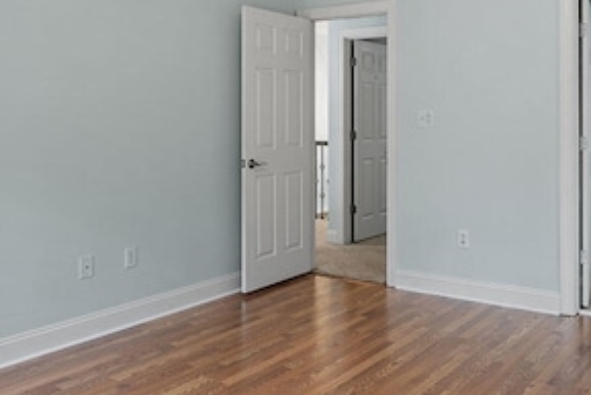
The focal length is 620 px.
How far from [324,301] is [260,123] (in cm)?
137

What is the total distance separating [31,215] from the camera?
3587 millimetres

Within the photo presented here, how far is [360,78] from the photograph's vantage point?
6.38 m

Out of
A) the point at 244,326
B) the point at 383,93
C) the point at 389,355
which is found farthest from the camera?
the point at 383,93

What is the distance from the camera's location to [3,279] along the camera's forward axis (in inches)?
138

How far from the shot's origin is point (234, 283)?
4737 mm

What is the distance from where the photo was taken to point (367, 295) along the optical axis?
14.8 feet

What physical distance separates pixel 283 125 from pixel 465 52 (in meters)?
1.52

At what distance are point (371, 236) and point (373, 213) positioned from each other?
24 cm

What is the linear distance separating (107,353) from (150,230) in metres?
0.81

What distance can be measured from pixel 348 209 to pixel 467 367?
3361 millimetres

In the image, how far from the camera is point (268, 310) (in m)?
4.30

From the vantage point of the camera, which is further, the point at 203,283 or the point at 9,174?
the point at 203,283

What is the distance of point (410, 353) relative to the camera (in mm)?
3398

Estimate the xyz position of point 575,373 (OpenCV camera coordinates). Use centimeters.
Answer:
(139, 87, 299)

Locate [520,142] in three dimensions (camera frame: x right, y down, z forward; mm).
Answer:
(1499, -363, 3917)

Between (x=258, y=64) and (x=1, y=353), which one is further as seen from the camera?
(x=258, y=64)

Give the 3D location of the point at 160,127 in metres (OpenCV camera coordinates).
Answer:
(-0.84, -0.46, 4.15)

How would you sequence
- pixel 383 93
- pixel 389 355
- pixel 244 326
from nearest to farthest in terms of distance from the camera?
1. pixel 389 355
2. pixel 244 326
3. pixel 383 93

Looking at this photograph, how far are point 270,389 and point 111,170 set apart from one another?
1.68 metres

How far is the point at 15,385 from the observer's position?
10.8 ft

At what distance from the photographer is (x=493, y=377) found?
3018 millimetres

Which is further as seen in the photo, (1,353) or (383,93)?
(383,93)
